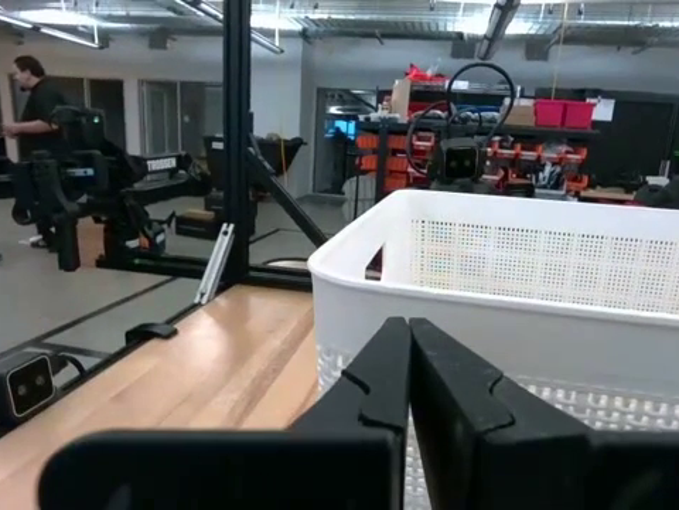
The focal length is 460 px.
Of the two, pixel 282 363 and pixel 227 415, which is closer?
pixel 227 415

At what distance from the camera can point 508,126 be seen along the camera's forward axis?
6.674 ft

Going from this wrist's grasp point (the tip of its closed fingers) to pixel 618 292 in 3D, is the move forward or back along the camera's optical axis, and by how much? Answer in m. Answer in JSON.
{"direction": "forward", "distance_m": 0.259}

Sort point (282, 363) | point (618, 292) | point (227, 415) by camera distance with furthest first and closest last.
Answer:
1. point (282, 363)
2. point (227, 415)
3. point (618, 292)

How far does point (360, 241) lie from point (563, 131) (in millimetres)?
2037

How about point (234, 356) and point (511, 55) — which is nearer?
point (234, 356)

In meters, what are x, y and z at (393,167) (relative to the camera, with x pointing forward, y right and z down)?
(2.460, 0.299, -0.471)

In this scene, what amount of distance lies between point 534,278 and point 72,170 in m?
0.686

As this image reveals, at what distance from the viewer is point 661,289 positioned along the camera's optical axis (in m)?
0.358

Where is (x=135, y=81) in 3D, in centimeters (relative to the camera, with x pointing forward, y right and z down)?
(479.6, -211.3, -179.6)

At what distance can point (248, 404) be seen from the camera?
446 mm

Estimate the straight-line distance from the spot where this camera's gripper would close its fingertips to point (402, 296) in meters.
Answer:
0.023

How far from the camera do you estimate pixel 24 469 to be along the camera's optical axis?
35.2 centimetres

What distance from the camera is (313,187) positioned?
4.936m

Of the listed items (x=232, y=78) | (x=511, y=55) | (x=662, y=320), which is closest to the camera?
(x=662, y=320)

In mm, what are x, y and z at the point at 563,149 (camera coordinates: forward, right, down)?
(1954, 990, -465)

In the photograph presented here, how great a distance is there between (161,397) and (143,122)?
5.037 meters

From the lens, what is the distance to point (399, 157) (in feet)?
7.997

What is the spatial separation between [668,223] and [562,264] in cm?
8.6

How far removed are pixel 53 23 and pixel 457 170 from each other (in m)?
5.549

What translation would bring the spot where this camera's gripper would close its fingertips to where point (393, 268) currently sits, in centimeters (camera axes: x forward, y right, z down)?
(23.1, 2.5, -0.9)

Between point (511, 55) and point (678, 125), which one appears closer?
point (678, 125)

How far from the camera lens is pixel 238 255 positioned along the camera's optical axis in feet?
2.559

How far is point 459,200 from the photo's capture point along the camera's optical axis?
1.264ft

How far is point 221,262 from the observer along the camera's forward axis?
2.425 feet

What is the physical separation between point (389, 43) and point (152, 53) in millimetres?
2429

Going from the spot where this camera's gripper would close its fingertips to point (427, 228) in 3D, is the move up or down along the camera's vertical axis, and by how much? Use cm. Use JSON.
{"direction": "up", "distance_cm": 4.2}
